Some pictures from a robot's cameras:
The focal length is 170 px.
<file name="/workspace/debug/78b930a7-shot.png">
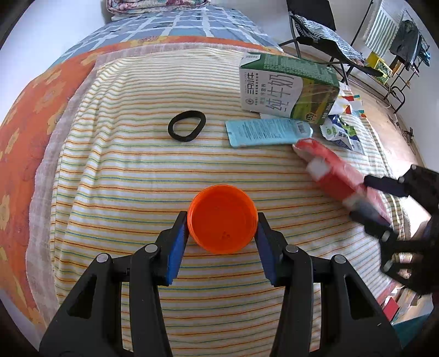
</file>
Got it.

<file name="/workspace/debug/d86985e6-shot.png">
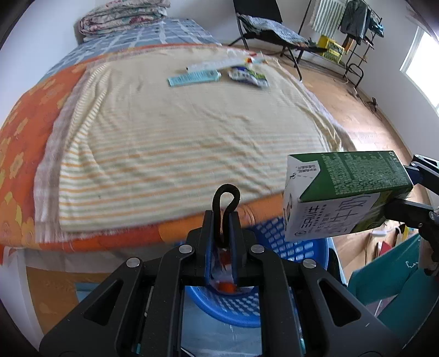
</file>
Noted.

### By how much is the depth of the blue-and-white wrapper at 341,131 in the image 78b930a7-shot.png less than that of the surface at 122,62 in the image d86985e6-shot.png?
138 millimetres

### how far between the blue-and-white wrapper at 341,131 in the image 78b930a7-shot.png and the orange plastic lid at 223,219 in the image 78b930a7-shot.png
204 millimetres

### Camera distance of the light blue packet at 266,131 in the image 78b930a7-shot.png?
177 millimetres

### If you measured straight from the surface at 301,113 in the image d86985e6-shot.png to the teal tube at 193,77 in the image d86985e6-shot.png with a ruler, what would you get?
239 millimetres

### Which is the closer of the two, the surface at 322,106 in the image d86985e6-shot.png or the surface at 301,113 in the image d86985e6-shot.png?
The surface at 301,113 in the image d86985e6-shot.png

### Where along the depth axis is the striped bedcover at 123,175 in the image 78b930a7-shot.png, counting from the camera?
136 millimetres

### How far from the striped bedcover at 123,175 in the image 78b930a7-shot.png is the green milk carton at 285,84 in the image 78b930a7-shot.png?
175 millimetres

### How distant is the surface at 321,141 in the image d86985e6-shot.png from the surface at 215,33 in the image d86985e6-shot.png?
1824 millimetres

